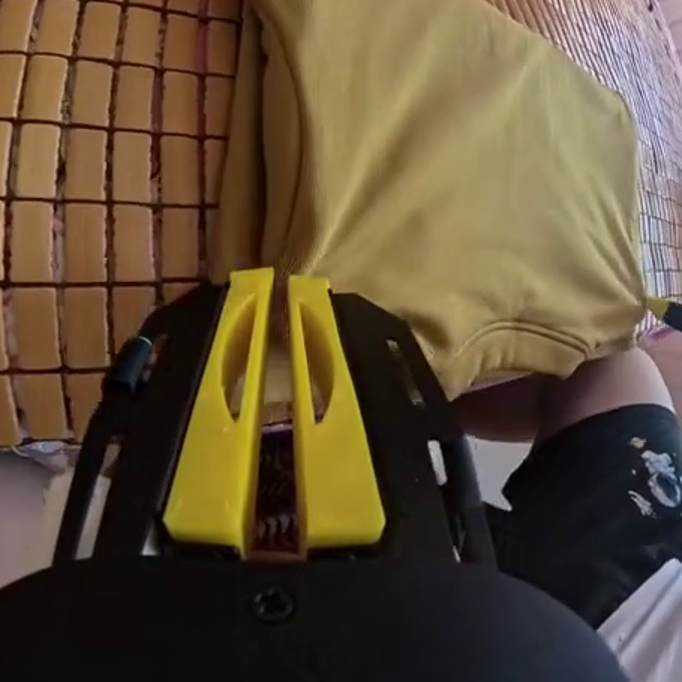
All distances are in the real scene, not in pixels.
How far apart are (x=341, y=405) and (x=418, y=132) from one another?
0.615 ft

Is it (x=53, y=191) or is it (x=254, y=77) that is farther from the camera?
(x=254, y=77)

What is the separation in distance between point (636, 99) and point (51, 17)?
30.64 inches

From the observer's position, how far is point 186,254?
0.622 ft

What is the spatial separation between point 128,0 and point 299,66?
0.11m

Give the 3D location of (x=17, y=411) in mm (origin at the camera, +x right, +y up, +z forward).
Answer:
(-144, -38, 156)

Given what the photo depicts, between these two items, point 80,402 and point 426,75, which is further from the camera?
point 426,75

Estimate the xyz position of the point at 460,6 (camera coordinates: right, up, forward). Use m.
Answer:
(0.088, 0.218, 0.219)

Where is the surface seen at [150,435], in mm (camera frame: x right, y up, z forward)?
(-34, -18, 72)

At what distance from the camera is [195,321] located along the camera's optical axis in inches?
3.79

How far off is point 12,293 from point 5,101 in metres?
0.09

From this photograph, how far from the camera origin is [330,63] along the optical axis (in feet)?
0.59

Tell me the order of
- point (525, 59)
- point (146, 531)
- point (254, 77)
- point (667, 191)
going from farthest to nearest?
point (667, 191)
point (525, 59)
point (254, 77)
point (146, 531)

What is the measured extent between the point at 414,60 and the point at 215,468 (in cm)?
23.7

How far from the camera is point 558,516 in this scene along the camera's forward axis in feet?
1.16

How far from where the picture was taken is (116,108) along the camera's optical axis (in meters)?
0.16

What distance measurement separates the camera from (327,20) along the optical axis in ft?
0.58

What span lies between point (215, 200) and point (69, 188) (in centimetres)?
7.2

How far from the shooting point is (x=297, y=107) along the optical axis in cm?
17.5

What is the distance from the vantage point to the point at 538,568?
1.038 ft

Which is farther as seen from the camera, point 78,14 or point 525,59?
point 525,59

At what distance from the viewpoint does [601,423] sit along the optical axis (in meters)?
0.41

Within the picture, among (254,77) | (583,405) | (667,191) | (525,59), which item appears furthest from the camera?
(667,191)
